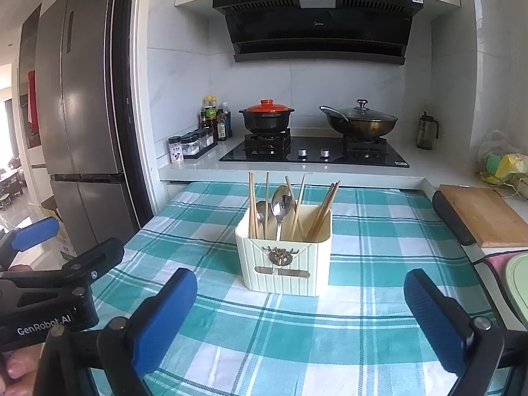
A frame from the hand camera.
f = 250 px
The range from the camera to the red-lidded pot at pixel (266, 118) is 1021 mm.
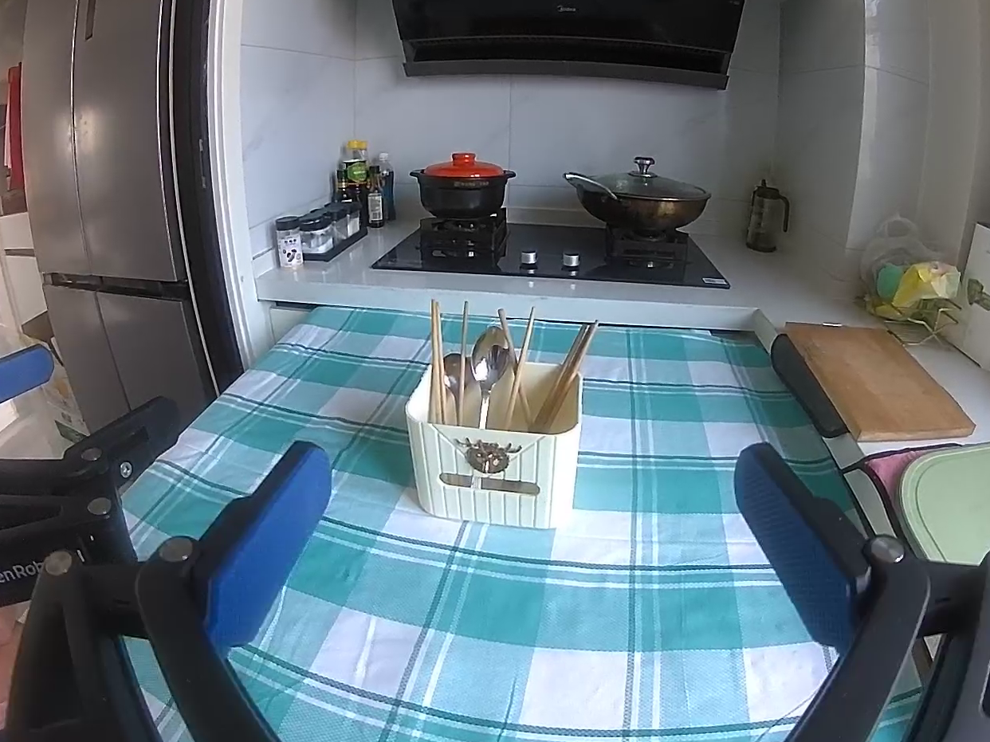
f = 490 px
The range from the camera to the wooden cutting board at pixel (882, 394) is 521 mm.
